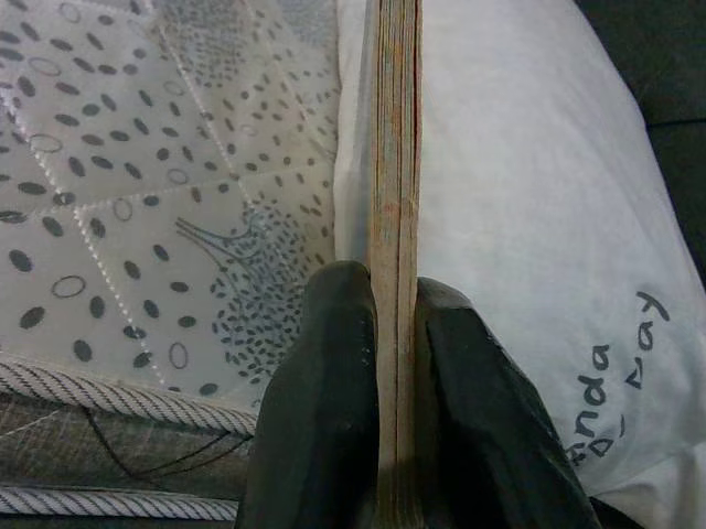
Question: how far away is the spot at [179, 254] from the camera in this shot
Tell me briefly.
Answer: 19.9 cm.

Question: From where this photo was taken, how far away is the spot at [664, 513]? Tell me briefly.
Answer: 32.9 cm.

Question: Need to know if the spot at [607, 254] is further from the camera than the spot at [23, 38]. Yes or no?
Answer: yes

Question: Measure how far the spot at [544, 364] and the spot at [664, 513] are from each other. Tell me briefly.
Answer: approx 23.3 cm

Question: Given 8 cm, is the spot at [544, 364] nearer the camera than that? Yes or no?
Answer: no

